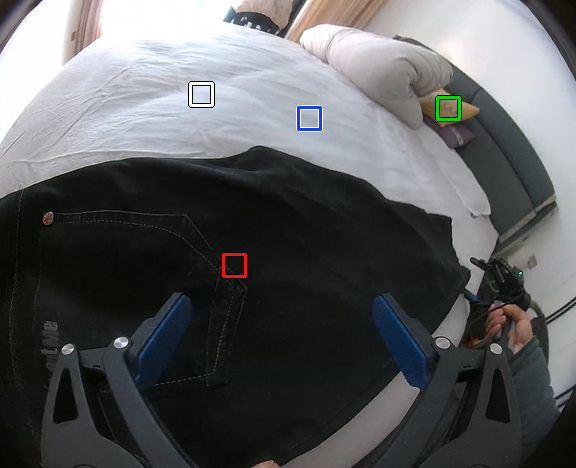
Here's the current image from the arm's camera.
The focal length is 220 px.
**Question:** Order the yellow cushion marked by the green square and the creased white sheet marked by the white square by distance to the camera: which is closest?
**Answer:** the creased white sheet

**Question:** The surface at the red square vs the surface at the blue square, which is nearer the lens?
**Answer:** the surface at the red square

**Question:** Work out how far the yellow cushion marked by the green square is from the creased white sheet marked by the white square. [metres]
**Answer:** 1.504 m

